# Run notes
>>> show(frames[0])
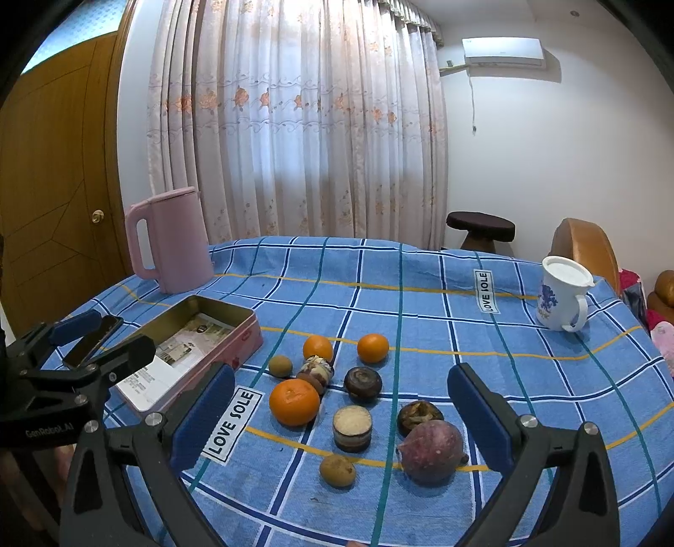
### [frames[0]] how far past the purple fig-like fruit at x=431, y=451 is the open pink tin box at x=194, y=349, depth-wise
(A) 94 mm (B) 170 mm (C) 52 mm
(B)

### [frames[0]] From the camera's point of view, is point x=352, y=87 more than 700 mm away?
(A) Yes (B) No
(A)

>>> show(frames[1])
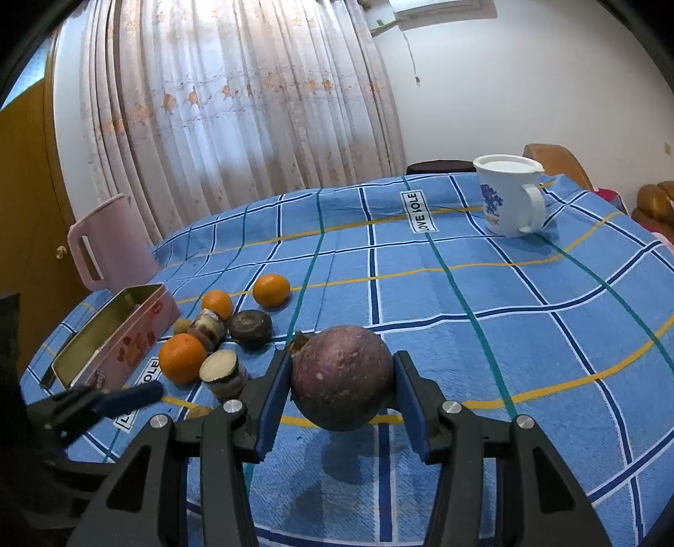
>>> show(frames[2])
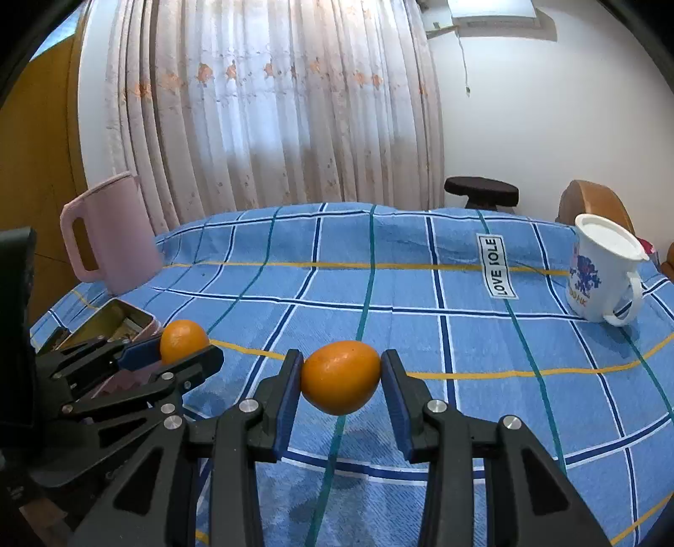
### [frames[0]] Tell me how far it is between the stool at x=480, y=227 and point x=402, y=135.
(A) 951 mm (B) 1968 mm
(A)

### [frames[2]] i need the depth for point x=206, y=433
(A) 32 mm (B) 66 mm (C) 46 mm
(B)

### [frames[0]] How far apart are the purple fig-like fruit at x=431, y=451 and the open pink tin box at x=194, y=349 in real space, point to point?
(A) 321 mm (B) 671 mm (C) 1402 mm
(A)

